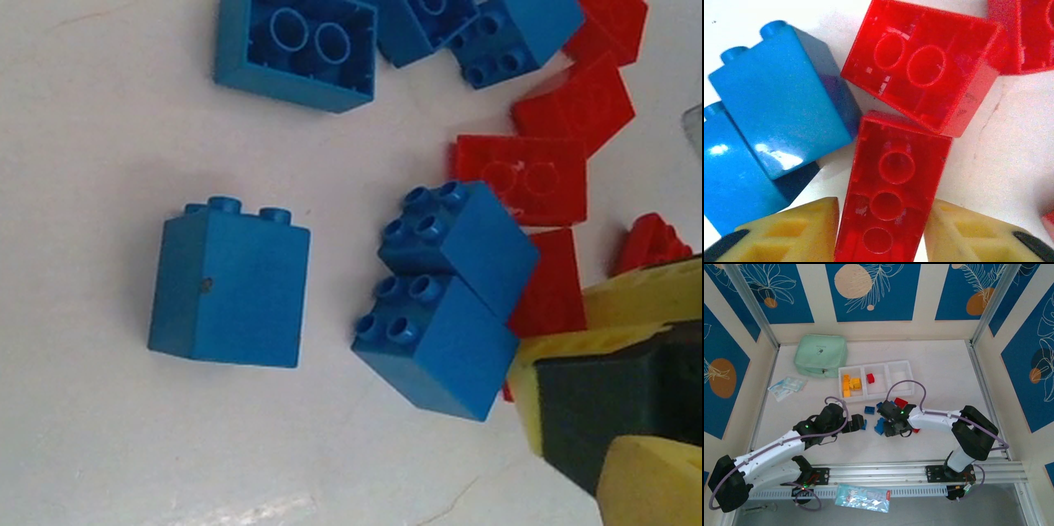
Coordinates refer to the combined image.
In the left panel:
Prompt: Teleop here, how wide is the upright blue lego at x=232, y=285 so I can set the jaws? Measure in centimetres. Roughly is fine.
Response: 4 centimeters

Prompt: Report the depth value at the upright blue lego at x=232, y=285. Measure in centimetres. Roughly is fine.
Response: 17 centimeters

